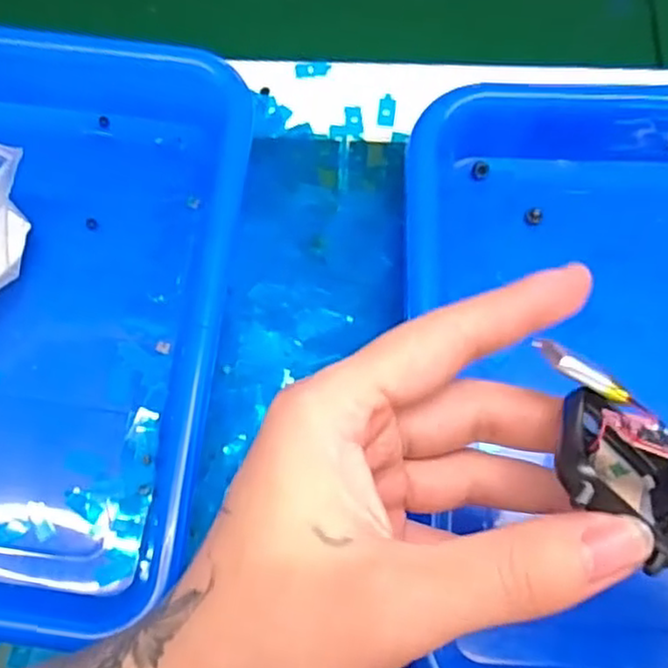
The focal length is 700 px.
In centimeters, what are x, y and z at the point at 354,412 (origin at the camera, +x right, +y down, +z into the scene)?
(0.4, 2.0, 17.1)

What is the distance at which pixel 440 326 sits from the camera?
18.2 cm

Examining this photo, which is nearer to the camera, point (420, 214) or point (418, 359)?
point (418, 359)

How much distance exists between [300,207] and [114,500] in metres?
0.15

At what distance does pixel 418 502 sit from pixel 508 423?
34 millimetres

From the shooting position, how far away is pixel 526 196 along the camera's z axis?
12.96 inches

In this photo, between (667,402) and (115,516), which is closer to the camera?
(115,516)

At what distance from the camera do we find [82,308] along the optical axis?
296 millimetres

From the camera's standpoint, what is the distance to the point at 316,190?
0.33m

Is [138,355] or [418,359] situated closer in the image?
[418,359]

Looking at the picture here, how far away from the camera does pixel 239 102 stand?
30.8 cm

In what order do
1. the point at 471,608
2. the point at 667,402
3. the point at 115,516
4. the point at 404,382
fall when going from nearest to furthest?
the point at 471,608 < the point at 404,382 < the point at 115,516 < the point at 667,402

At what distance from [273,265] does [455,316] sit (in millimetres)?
142

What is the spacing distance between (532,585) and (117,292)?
8.57 inches

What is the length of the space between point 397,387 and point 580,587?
6.2cm

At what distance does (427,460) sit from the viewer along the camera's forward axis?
0.670ft

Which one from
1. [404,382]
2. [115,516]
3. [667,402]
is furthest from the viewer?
[667,402]

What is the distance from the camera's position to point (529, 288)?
0.19m

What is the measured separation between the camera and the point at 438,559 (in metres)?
0.15

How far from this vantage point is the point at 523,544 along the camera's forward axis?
15.0 cm

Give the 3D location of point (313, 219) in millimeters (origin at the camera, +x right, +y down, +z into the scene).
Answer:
(-11, -49, 325)

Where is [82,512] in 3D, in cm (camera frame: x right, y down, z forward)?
(-10.1, 7.1, 26.5)

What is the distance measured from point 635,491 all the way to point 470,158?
7.13 inches
